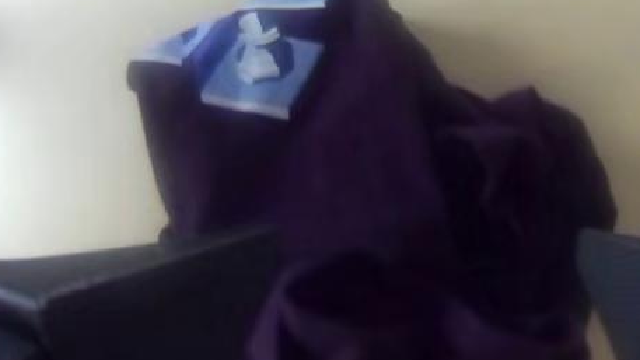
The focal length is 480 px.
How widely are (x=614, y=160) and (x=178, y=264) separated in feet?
0.942

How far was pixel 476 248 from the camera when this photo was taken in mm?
217

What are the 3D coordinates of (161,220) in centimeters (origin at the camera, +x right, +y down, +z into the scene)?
(-10.6, 2.8, 30.7)

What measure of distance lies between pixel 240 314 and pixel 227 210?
15.9cm

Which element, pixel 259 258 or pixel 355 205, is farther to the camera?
pixel 355 205

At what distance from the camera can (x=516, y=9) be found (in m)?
0.303

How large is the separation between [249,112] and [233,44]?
4.0 centimetres

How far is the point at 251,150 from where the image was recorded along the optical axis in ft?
0.826

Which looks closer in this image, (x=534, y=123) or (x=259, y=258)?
(x=259, y=258)

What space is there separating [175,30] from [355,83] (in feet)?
0.565

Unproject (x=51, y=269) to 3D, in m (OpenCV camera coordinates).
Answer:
(-0.038, 0.013, 0.059)

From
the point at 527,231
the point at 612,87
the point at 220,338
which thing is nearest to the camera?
the point at 220,338

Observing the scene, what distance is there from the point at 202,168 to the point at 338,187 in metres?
0.072

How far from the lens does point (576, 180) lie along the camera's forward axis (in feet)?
0.764

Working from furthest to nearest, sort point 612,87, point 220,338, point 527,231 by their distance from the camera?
point 612,87 > point 527,231 > point 220,338

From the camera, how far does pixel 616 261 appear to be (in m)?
0.078

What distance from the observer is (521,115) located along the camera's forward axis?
0.229 m

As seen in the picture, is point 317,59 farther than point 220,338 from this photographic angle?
Yes

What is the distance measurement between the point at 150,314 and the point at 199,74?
0.192 m

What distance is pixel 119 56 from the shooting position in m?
0.343

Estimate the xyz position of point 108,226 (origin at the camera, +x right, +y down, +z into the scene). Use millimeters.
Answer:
(-149, 35, 313)

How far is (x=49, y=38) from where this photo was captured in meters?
0.362

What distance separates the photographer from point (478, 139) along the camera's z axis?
0.213 metres
